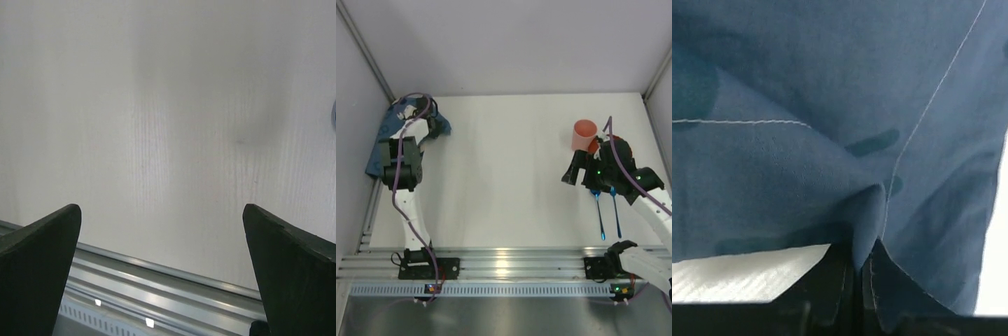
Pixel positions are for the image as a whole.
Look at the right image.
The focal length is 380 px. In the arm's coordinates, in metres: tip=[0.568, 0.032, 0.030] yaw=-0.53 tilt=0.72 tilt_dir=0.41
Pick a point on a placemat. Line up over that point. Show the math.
Placemat: pixel (782, 66)
Where the gripper would land: (854, 229)
Gap right in the image ≈ -0.024 m
Gap up in the image ≈ 0.063 m
Image right, in the arm's axes = (cos(yaw), sin(yaw)) = (cos(-0.53), sin(-0.53)) = (0.863, -0.506)
Image up, in the arm's axes = (-sin(yaw), cos(yaw)) = (0.506, 0.863)
Move = gap right × image right + gap up × image up = -0.024 × (0.863, -0.506) + 0.063 × (0.506, 0.863) = (0.011, 0.067) m
Goal = tip + move = (0.568, 0.032) + (0.011, 0.067) = (0.579, 0.099) m
Length of the move = √(0.011² + 0.067²) = 0.068 m
Already lined up (within 0.02 m)? 0.068 ≥ 0.02, so no
